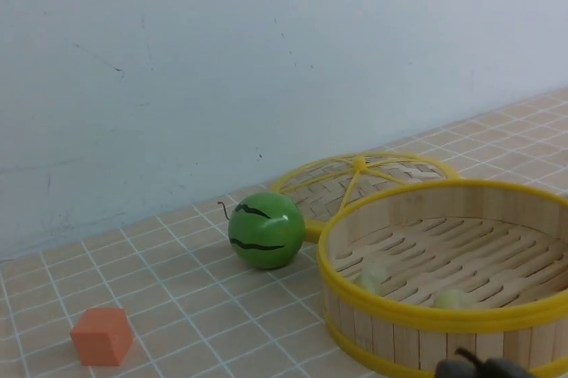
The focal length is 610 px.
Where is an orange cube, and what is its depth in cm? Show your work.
Location: (100, 334)
Edges: (71, 336), (133, 336)
Apparent size = 133 - 71 = 62 px
Real size ~ 5.4 cm
Depth = focal length * real size / apparent size = 610 * 5.4 / 62 = 53.1 cm
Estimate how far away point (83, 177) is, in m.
0.728
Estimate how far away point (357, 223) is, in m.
0.561
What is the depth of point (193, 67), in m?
0.725
